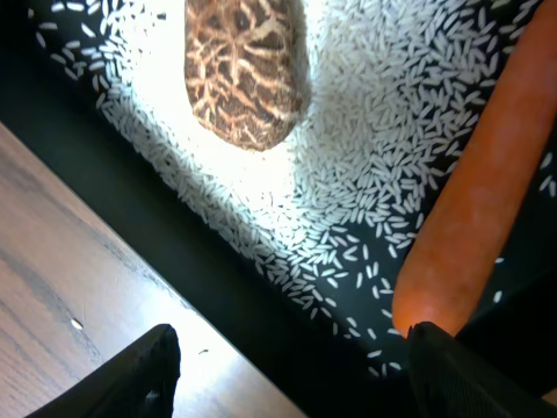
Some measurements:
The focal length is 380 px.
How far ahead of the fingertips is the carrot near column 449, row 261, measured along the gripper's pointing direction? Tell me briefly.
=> About 44 millimeters.
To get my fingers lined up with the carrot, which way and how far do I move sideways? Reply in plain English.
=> 57 millimeters to the right to line up with the carrot.
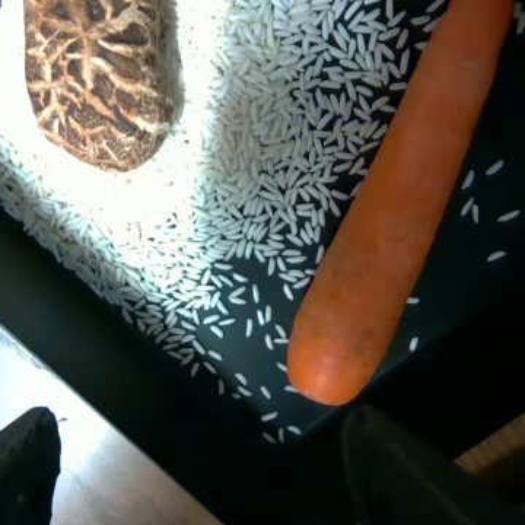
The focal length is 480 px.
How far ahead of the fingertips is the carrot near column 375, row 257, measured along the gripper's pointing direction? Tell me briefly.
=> About 57 millimeters.
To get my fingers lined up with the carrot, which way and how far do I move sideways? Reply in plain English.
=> 53 millimeters to the right to line up with the carrot.
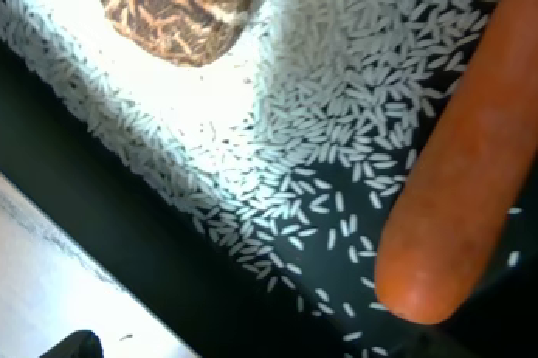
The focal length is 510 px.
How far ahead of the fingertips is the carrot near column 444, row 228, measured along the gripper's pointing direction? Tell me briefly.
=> About 48 millimeters.
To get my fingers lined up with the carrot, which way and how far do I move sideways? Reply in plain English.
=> 53 millimeters to the right to line up with the carrot.
